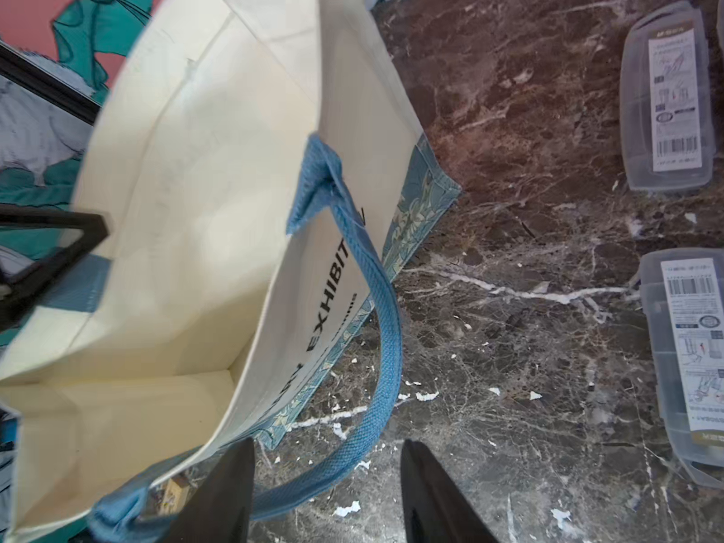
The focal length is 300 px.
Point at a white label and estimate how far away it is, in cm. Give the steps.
Position in the image: (677, 153)
Edge pixels: (669, 28), (677, 169)
Apparent size = sqrt((677 - 669)^2 + (169 - 28)^2) = 141 px
Real size: about 10.9 cm
Distance = focal length * real size / apparent size = 300 * 10.9 / 141 = 23.2 cm
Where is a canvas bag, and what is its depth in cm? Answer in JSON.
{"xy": [221, 95], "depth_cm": 21.5}
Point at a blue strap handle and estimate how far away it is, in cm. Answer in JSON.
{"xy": [321, 197], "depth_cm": 10.3}
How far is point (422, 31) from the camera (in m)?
0.363
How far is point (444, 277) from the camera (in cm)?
30.2
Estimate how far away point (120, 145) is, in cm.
21.9
